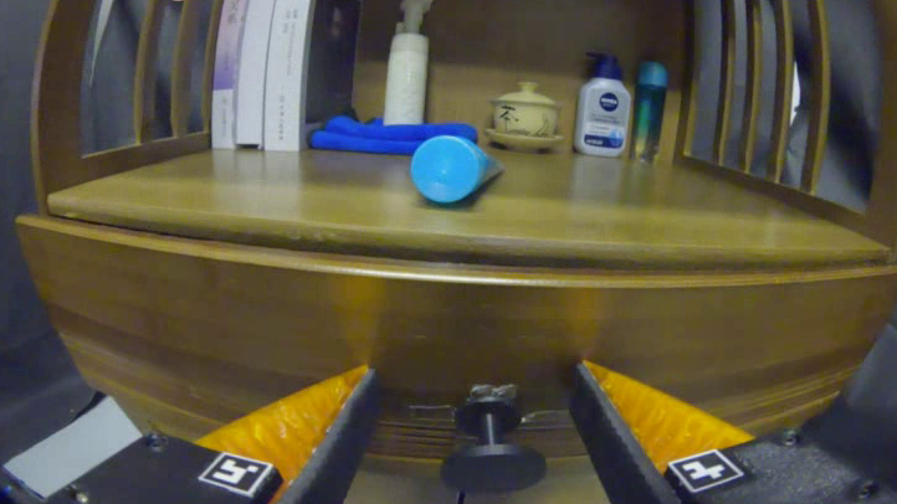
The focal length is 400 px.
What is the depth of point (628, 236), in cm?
15.0
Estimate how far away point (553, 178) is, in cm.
27.0
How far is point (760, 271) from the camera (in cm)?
14.0
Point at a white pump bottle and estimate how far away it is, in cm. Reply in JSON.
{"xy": [408, 50], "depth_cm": 39.6}
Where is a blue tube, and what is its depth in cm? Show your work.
Pixel: (451, 164)
Edges: (419, 189), (476, 146)
Apparent size = sqrt((476 - 419)^2 + (189 - 146)^2) = 71 px
True size: about 3.2 cm
Depth = focal length * true size / apparent size = 400 * 3.2 / 71 = 18.0 cm
